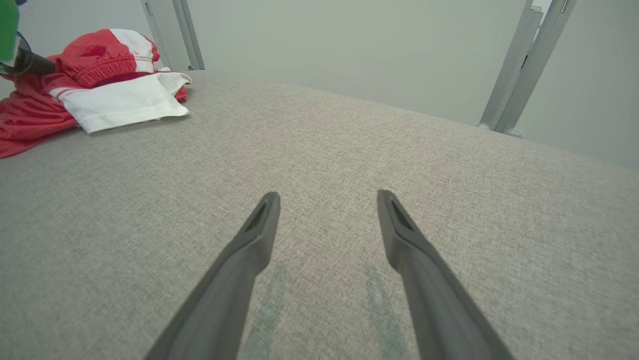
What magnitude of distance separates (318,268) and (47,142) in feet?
1.084

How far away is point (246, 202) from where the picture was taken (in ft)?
0.566

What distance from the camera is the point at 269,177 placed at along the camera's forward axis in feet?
0.634

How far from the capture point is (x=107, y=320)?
116 mm

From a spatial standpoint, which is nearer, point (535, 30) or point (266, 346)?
point (266, 346)

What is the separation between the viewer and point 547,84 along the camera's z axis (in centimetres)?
46.8

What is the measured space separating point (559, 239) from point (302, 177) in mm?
171

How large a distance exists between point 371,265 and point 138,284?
12.6 cm

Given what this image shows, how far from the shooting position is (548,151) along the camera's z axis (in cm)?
22.1

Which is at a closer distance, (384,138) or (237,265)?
(237,265)

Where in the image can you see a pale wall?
[325,40]

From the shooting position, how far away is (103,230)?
158 millimetres

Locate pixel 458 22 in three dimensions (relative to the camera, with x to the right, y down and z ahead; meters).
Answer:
(0.280, -0.316, 0.483)

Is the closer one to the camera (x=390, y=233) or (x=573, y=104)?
(x=390, y=233)

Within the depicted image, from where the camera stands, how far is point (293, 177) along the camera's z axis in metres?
0.193

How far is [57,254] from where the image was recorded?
146 mm

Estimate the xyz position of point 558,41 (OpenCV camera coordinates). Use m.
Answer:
(0.436, -0.251, 0.423)

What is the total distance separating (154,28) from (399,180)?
2.976 feet
